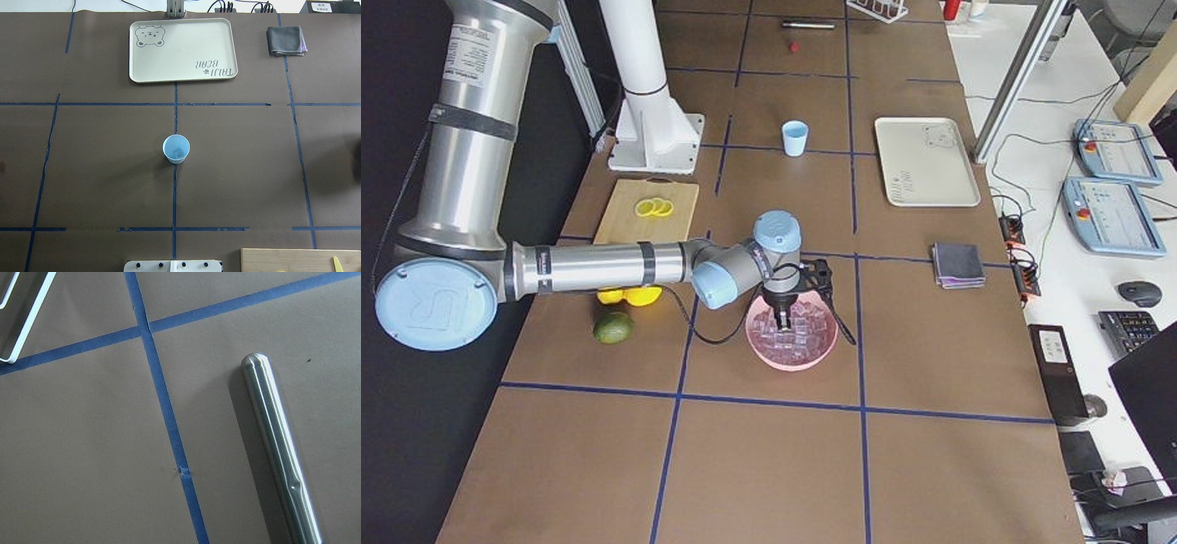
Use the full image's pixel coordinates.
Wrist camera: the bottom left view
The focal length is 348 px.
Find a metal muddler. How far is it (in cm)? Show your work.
Location: (282, 460)
Endpoints: (273, 475), (301, 467)
Span in the image = √((301 − 273)² + (475 − 467)²) = 29 px
Real span ≈ 2.4 cm
Depth = focal length × real span / span in the image = 348 × 2.4 / 29 = 28.8 cm
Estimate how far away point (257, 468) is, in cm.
31.7
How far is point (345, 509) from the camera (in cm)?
31.8
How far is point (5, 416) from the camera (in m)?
0.314
